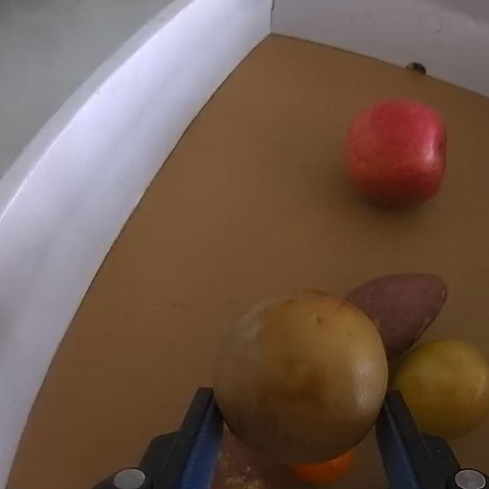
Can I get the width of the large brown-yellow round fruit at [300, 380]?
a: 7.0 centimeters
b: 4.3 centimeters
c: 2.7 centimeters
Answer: b
